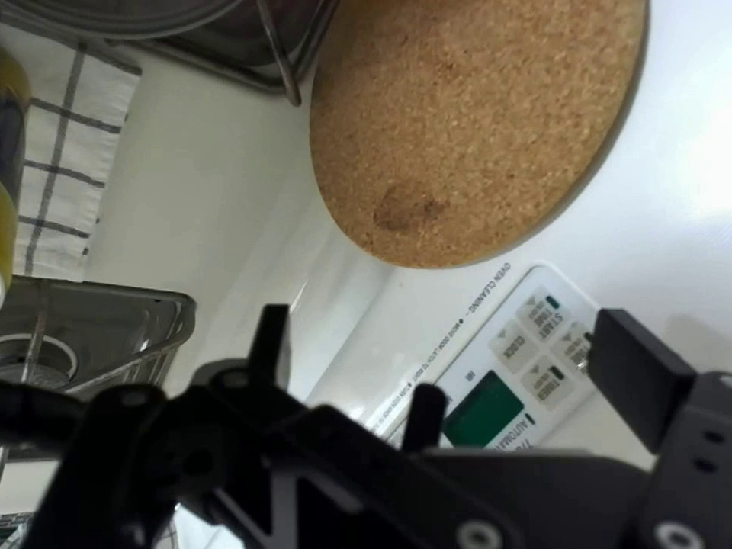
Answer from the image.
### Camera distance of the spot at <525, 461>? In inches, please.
3.8

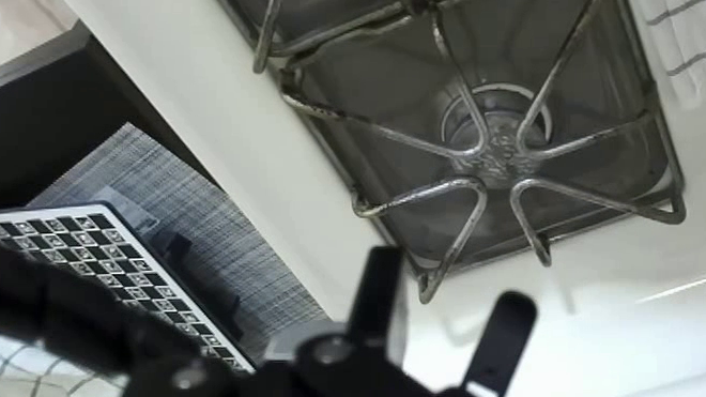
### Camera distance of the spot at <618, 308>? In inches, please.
23.6

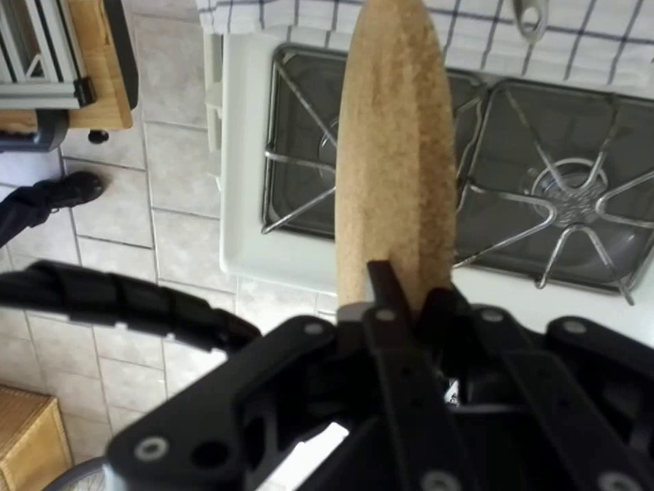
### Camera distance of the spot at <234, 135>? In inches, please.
22.0

